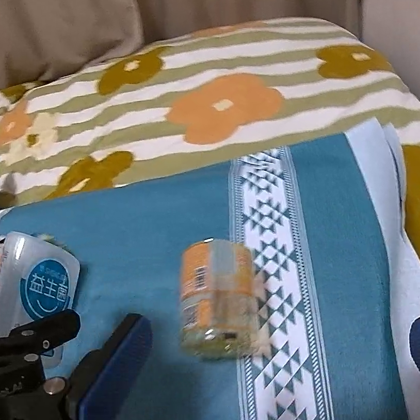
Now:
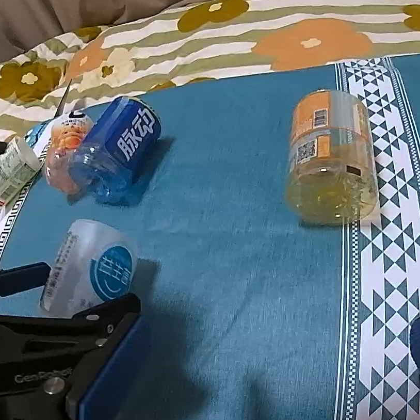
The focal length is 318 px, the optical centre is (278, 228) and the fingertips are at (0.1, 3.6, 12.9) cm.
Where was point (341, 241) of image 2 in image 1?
[237, 372]
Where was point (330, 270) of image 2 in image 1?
[230, 399]
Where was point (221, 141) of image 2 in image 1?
[128, 271]
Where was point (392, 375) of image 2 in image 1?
out of view
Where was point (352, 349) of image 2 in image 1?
out of view
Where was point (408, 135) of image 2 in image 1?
[298, 252]
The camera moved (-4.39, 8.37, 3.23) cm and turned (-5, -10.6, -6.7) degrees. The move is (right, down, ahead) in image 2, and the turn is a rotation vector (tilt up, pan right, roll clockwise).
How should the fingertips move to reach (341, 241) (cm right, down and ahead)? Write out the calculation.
Match in image 1: (237, 372)
Lens distortion: too large to triangulate
Depth ≈ 21.5 cm
Right of the camera = (x - centre x) * depth / focal length = (341 - 278) * 21.5 / 318 = 4.3 cm
Down from the camera = (y - centre y) * depth / focal length = (241 - 228) * 21.5 / 318 = 0.9 cm
From the fingertips = (right, down, depth) - fingertips = (4.3, 0.9, 21.5) - (0.1, 3.6, 12.9) = (4.2, -2.7, 8.6) cm
Between the fingers? no
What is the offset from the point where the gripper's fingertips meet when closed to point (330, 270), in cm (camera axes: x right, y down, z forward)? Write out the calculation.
Match in image 1: (230, 399)
Lens distortion: too large to triangulate
Depth ≈ 20.6 cm
Right of the camera = (x - centre x) * depth / focal length = (330 - 278) * 20.6 / 318 = 3.4 cm
Down from the camera = (y - centre y) * depth / focal length = (270 - 228) * 20.6 / 318 = 2.7 cm
From the fingertips = (right, down, depth) - fingertips = (3.4, 2.7, 20.6) - (0.1, 3.6, 12.9) = (3.3, -0.9, 7.7) cm
Between the fingers? no
